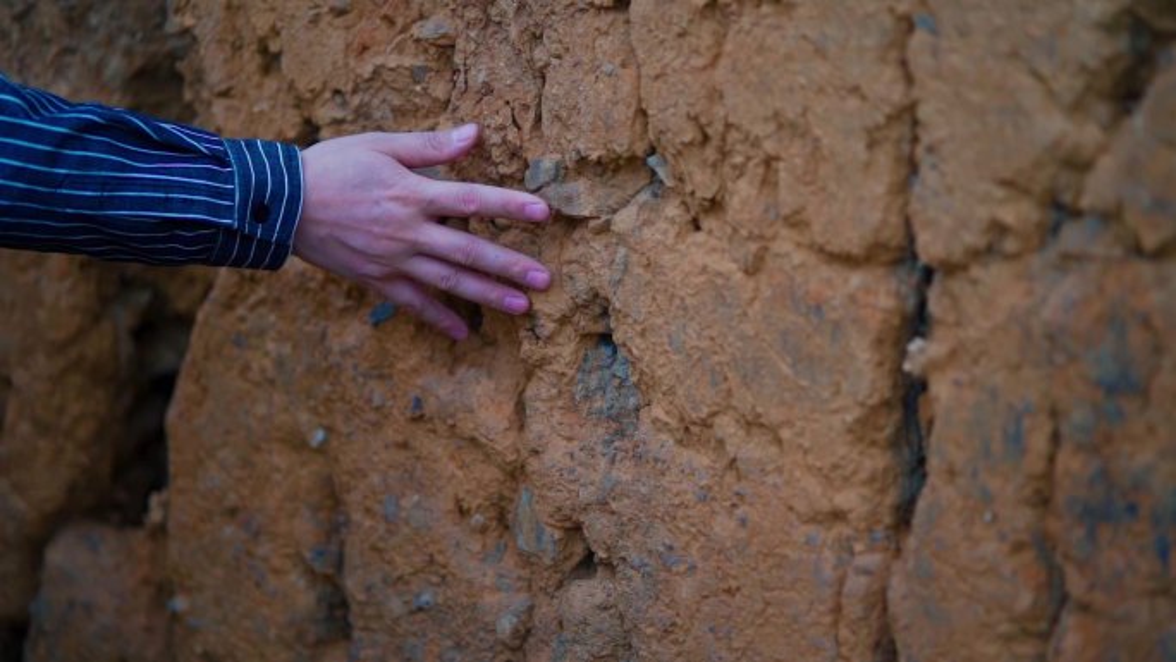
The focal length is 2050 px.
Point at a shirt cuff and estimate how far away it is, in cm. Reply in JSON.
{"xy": [262, 205], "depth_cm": 145.0}
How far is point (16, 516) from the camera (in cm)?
191.9
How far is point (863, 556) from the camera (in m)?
1.267
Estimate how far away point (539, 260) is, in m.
1.448
